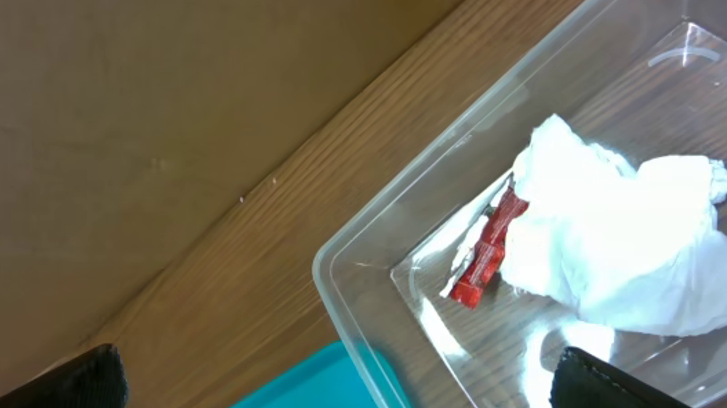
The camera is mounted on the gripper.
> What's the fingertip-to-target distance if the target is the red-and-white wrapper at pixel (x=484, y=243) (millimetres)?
253mm
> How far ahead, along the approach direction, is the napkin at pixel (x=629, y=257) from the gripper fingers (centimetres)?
15.9cm
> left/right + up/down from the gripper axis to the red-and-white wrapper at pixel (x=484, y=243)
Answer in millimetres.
106mm to the right, then 88mm down
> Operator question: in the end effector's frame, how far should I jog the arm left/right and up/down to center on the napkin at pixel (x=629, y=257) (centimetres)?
17.5cm to the right, then 6.7cm down
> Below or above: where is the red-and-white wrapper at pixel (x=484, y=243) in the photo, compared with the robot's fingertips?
above
